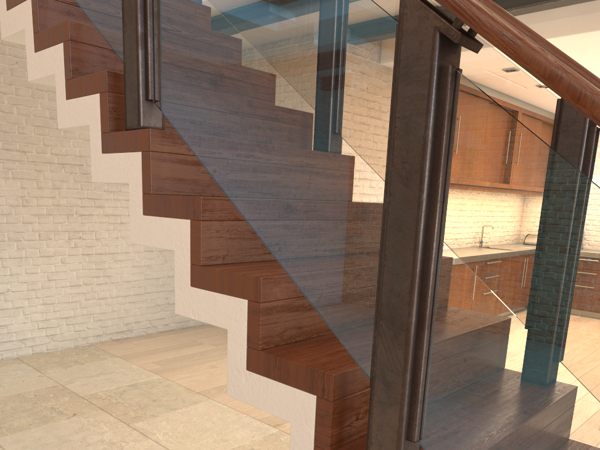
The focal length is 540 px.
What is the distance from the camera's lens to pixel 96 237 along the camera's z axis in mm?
5214

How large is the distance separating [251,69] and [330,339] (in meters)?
0.73

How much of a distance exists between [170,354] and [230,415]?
62.9 inches

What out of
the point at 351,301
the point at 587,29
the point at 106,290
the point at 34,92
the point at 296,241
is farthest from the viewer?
the point at 106,290

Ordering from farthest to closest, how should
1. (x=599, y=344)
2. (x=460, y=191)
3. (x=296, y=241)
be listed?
(x=296, y=241) > (x=460, y=191) > (x=599, y=344)

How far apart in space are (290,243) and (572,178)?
65cm

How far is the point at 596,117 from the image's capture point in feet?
2.74

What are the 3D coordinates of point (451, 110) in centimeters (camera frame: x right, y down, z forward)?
(28, -21, 105)

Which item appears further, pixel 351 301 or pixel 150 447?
pixel 150 447

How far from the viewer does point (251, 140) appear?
143 centimetres

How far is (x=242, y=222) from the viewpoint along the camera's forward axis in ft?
5.30

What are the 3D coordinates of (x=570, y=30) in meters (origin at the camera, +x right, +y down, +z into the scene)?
(2.09, -1.48, 4.51)

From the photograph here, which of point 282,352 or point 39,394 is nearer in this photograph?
point 282,352

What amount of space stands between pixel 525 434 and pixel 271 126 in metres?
0.90

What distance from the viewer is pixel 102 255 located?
17.3ft

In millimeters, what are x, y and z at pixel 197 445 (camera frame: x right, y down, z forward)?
(-623, 1328, 3085)

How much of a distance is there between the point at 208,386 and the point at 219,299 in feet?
9.59

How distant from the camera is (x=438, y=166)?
1045 mm

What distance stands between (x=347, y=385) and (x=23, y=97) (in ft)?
14.7

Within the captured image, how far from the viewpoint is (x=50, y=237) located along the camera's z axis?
193 inches

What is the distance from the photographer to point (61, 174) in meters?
4.97

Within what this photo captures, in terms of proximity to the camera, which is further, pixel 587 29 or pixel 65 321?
pixel 65 321

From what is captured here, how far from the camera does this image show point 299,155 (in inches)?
51.7
